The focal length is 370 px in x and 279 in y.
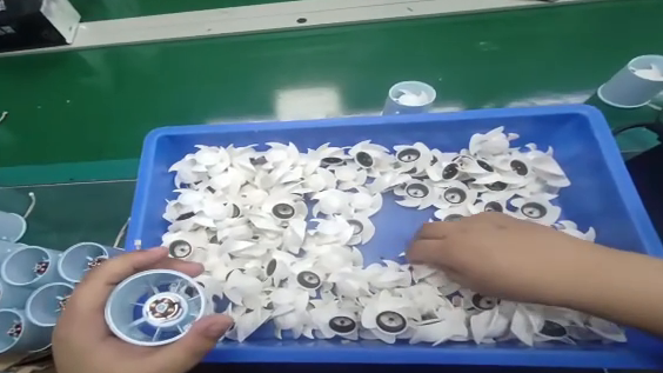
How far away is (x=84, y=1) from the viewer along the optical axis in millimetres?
778

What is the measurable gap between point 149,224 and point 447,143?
0.346m

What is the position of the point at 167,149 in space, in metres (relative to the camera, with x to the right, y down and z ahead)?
(-0.181, -0.053, 0.394)

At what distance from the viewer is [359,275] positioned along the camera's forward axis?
1.079 ft

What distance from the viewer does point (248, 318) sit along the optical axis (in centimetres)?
31.4

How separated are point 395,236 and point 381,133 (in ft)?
0.485

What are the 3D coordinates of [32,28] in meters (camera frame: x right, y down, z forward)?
(-0.465, -0.324, 0.554)

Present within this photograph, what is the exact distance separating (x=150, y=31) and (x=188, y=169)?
41.7 centimetres

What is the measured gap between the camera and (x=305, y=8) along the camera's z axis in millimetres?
628

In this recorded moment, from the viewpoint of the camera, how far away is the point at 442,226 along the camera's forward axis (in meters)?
0.317

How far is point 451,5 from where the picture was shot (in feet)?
2.071

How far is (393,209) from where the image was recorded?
16.37 inches

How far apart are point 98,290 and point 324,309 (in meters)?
0.209

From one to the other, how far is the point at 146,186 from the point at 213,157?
0.259ft

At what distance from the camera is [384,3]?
24.98 inches

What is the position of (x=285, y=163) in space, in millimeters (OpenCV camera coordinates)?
(-49, -30, 386)

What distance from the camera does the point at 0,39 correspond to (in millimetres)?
560

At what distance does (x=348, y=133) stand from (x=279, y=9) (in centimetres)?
38.9
